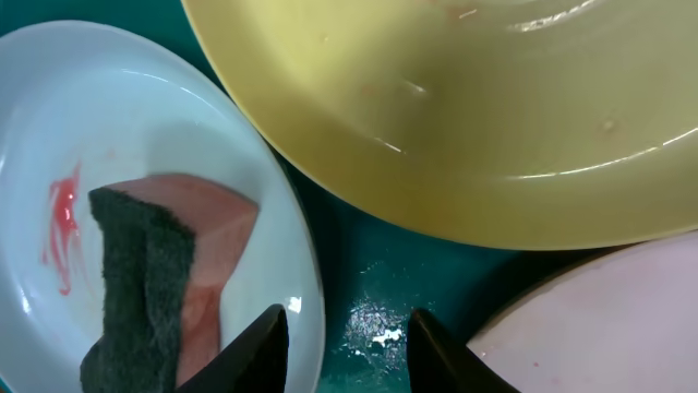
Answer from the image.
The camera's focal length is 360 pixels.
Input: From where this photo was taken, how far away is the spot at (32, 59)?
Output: Measured from the camera, the spot at (32, 59) is 0.130 metres away.
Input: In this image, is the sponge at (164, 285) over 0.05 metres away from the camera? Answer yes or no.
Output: Yes
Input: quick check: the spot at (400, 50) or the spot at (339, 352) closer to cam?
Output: Between the spot at (400, 50) and the spot at (339, 352), the one that comes first in depth is the spot at (400, 50).
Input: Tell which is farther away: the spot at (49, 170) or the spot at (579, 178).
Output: Between the spot at (49, 170) and the spot at (579, 178), the one lying at greater depth is the spot at (49, 170).
